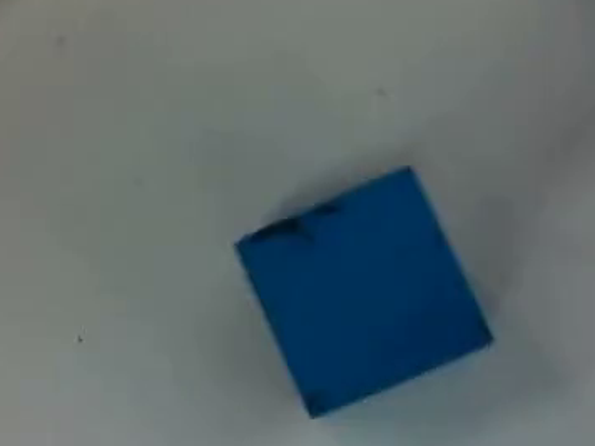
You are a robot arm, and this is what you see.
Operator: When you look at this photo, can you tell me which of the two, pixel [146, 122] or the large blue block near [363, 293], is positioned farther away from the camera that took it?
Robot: The more distant is pixel [146, 122].
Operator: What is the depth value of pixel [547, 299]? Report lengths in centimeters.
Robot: The depth is 30.6 cm.
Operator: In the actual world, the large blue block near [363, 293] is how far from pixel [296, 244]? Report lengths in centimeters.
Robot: Close to 2.1 cm.
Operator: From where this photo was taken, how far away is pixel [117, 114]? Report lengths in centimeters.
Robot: Roughly 32.1 cm.
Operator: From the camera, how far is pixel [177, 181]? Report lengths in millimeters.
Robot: Estimated at 317 mm.
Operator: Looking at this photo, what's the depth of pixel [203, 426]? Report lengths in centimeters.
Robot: It's roughly 30.3 cm from the lens.
